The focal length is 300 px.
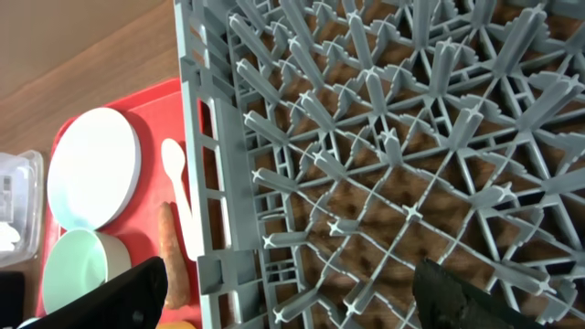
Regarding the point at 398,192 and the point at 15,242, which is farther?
the point at 15,242

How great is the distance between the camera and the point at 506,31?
0.256 meters

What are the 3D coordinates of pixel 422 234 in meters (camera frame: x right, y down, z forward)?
(0.118, 0.062, 0.261)

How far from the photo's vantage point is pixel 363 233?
0.891 feet

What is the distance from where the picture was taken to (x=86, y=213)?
0.426m

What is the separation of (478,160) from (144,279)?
270mm

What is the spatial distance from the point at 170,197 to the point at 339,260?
8.91 inches

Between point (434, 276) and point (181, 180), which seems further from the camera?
point (181, 180)

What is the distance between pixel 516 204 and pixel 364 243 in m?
0.127

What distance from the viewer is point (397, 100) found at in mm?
289

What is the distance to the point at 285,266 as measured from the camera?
295 mm

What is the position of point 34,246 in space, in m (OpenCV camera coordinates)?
(-0.404, 0.131, 0.465)

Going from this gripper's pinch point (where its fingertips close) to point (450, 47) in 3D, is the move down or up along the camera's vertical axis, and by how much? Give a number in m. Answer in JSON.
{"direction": "up", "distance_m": 0.114}

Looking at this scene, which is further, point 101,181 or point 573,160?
point 101,181

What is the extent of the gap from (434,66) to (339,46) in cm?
11.3

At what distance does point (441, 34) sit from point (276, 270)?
0.282m

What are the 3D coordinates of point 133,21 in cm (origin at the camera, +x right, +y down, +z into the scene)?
(-25.9, -23.7, 48.8)

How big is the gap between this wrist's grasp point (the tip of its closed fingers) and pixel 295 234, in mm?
169

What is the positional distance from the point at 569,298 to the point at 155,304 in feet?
0.855

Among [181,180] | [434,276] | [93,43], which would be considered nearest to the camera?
[434,276]

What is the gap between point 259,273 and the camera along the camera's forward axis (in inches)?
11.86

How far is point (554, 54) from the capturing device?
242 mm

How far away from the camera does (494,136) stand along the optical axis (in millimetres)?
248

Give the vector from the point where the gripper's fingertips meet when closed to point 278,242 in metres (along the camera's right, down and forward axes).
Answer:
(-0.008, 0.026, 0.133)

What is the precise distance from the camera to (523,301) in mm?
225

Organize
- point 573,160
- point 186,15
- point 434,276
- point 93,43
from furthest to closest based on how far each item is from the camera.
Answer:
point 93,43 → point 186,15 → point 573,160 → point 434,276

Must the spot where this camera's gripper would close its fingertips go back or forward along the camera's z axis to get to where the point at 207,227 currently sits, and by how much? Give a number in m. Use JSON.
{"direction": "forward", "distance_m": 0.147}
